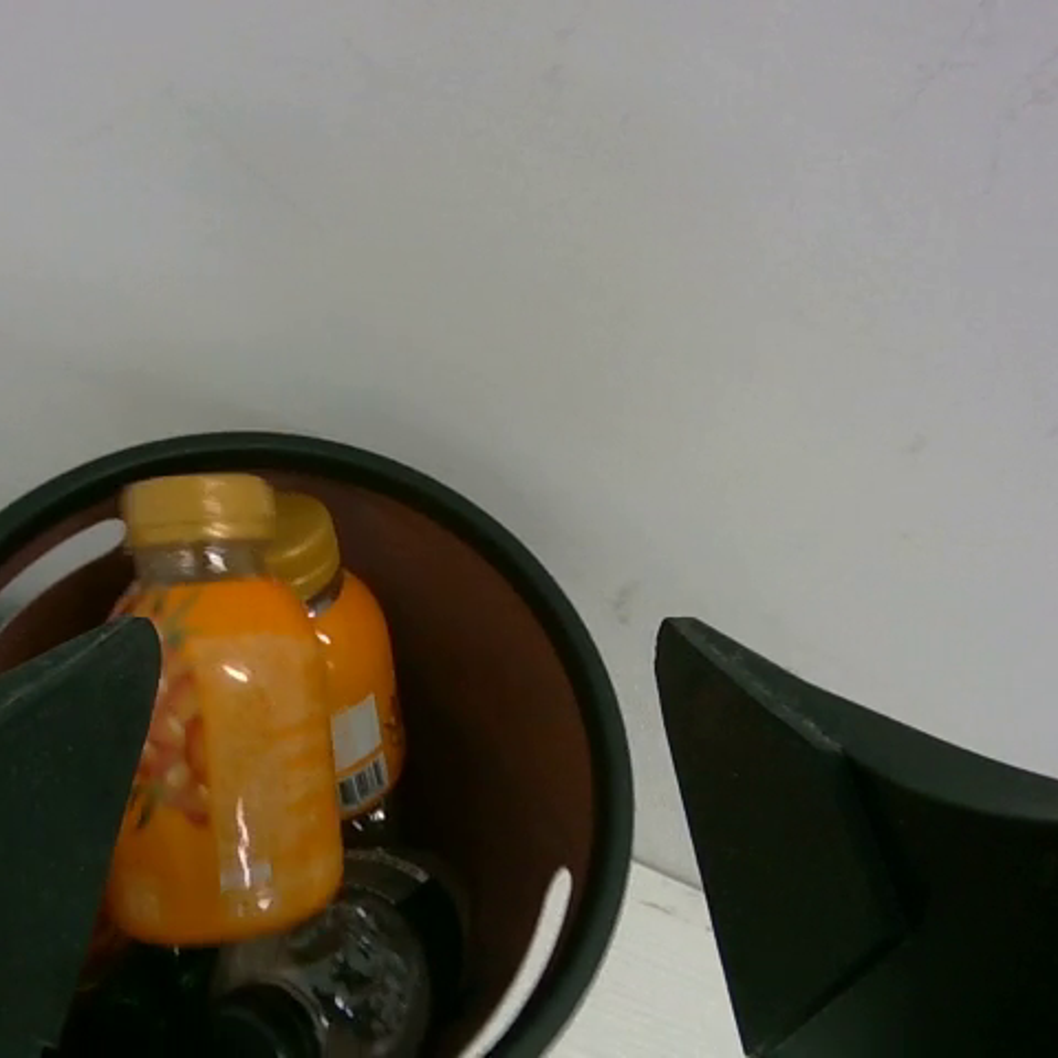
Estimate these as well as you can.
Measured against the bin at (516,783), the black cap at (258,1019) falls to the left in the image.
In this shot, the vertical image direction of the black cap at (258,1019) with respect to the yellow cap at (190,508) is down.
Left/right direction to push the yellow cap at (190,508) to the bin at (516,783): right.
